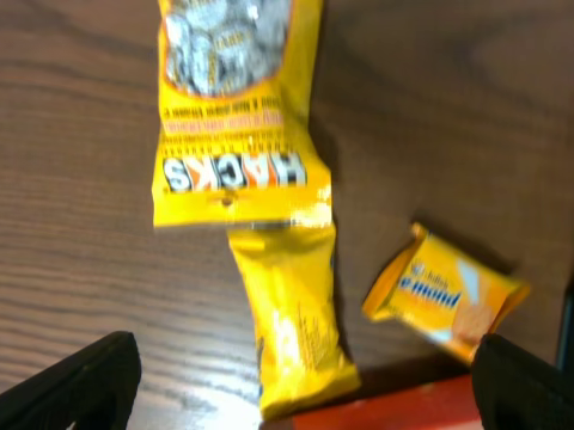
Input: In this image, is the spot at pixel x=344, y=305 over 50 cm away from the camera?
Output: no
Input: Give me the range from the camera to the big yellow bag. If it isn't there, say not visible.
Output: 22.1 cm
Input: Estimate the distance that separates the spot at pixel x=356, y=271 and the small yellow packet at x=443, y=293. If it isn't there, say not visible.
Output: 5.4 cm
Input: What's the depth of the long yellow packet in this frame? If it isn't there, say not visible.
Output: 21.8 cm
